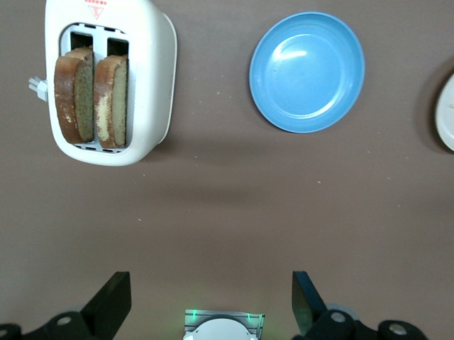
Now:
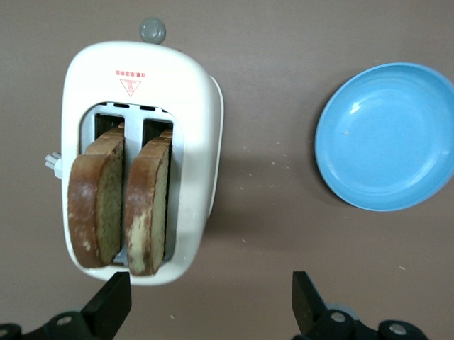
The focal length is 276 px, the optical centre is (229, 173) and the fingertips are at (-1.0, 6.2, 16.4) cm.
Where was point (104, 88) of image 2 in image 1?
[76, 11]
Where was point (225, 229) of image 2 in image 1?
[180, 147]
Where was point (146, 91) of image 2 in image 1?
[108, 16]
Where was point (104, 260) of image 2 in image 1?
[81, 135]
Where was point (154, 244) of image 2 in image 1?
[114, 122]
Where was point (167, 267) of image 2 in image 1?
[127, 150]
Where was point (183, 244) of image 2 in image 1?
[138, 133]
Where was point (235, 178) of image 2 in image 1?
[188, 105]
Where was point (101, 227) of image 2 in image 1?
[78, 110]
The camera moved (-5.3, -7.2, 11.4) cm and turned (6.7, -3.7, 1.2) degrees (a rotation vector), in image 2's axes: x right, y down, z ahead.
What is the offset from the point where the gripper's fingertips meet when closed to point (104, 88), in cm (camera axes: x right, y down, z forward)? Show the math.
Same point in image 1: (76, 11)
Lens distortion: small, but the parallax is too slight for a reliable depth
Estimated depth: about 22.2 cm
Right of the camera: about -10.2 cm
Down from the camera: about -6.8 cm
Offset = (right, down, depth) - fingertips = (-10.2, -6.8, 22.2) - (-1.0, 6.2, 16.4) = (-9.2, -13.0, 5.8) cm
Between the fingers? no
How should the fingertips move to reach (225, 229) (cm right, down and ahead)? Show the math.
Same point in image 1: (180, 147)
Lens distortion: small
With the camera's turn undone = (180, 147) rotated by (-6.7, 3.7, -1.2) degrees = (198, 180)
Parallax in y = 180 - 229 = -49 px
Pixels from centre = 180 - 173 = 7 px
Depth = (focal length * move down - pixels from centre * move ahead) / parallax = (276 * (-7.2) - 7 * 11.4) / (-49) = (-1987.2 - 79.8) / (-49) = -2067 / (-49) = 42.2 cm
Right of the camera = (x - centre x) * depth / focal length = (225 - 229) * 42.2 / 276 = -0.6 cm
Down from the camera = (y - centre y) * depth / focal length = (229 - 173) * 42.2 / 276 = 8.6 cm
Offset = (right, down, depth) - fingertips = (-0.6, 8.6, 42.2) - (-1.0, 6.2, 16.4) = (0.4, 2.4, 25.8) cm
Between the fingers? no
